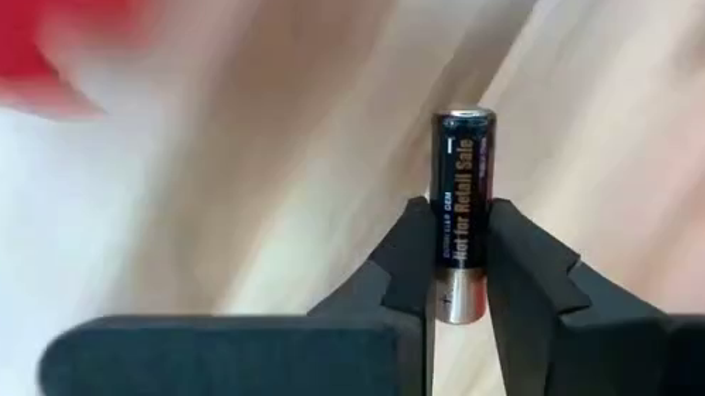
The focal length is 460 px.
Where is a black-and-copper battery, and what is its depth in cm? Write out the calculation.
Pixel: (462, 125)
Opposite edges: (455, 323), (464, 110)
Size in the image = sqrt((464 - 455)^2 + (323 - 110)^2) = 213 px
Real size ≈ 4.5 cm
Depth = focal length * real size / size in the image = 460 * 4.5 / 213 = 9.7 cm
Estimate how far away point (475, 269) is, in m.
0.094
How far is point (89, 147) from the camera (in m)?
0.156
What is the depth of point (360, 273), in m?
0.069
